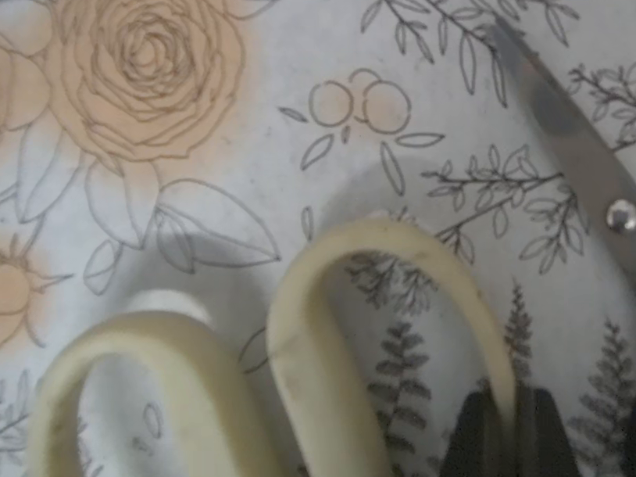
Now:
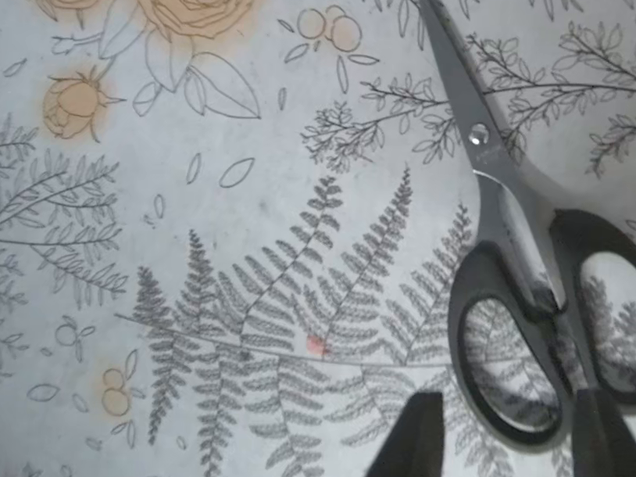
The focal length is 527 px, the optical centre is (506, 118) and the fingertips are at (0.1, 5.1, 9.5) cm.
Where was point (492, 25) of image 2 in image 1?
[605, 47]
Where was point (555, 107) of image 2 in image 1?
out of view
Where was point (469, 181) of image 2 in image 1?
[615, 285]
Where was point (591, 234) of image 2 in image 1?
out of view
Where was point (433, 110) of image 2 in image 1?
[539, 192]
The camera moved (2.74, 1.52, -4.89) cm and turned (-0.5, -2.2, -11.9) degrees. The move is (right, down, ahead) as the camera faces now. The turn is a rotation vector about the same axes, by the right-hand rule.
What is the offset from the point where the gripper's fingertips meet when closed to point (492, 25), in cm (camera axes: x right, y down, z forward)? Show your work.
Match in image 1: (605, 47)
Lens distortion: small
Without the rotation = (605, 47) rotated by (0.5, 2.2, 11.9) degrees = (639, 66)
Shift in x = 639 - 492 = 147 px
Pixels from centre = 639 - 506 = 133 px
Depth = (focal length × move right - pixels from centre × move ahead) / shift = (527 × 2.74 - 133 × (-4.89)) / 147 = (1443.98 - (-650.37)) / 147 = 2094.35 / 147 = 14.2 cm
Right of the camera ≈ -0.4 cm
Down from the camera ≈ -2.3 cm
From the fingertips = (right, down, depth) - fingertips = (-0.4, -2.3, 14.2) - (0.1, 5.1, 9.5) = (-0.5, -7.4, 4.7) cm
Would the fingertips close on that exact spot? no
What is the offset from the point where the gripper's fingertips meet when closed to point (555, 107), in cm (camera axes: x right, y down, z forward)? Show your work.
Match in image 1: out of view, so can't triangulate
Estimated depth ≈ 14.1 cm
Right of the camera = (x - centre x) × depth / focal length = (555 - 506) × 14.1 / 527 = 1.3 cm
Down from the camera = (y - centre y) × depth / focal length = (107 - 118) × 14.1 / 527 = -0.3 cm
From the fingertips = (right, down, depth) - fingertips = (1.3, -0.3, 14.1) - (0.1, 5.1, 9.5) = (1.2, -5.4, 4.6) cm
Would the fingertips close on that exact spot? no
